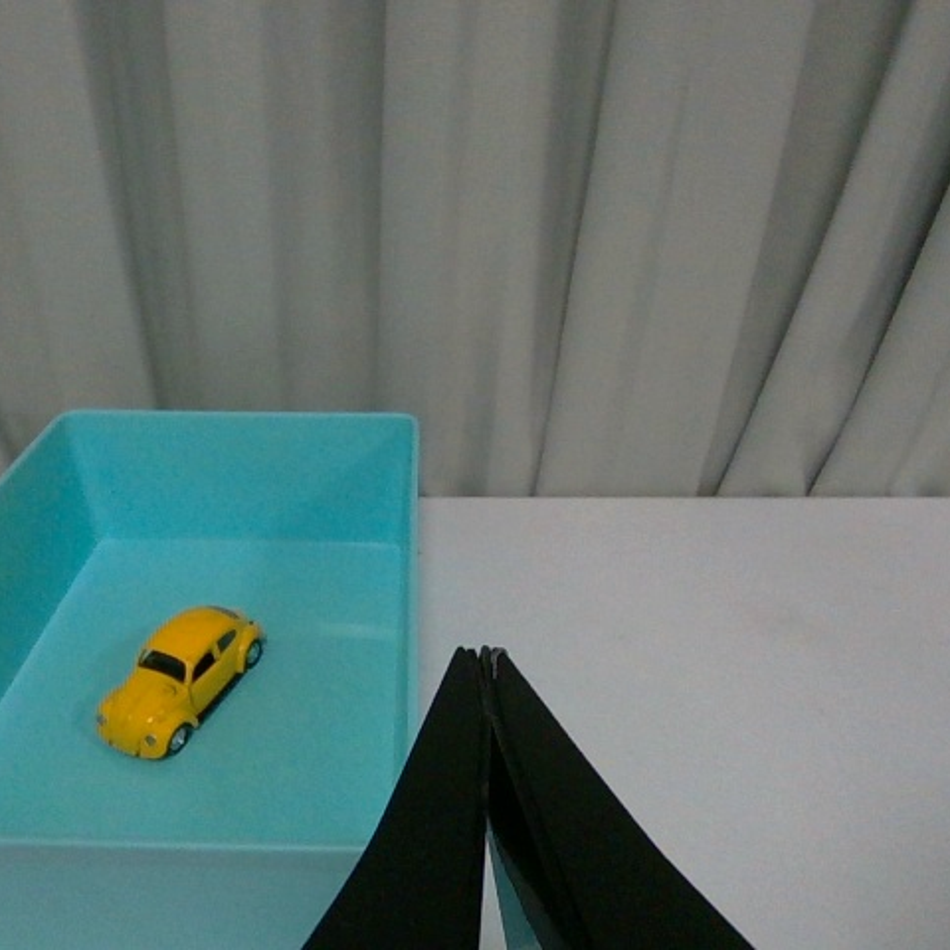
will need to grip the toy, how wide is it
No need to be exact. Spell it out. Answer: Five centimetres
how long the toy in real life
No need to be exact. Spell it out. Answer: Nine centimetres
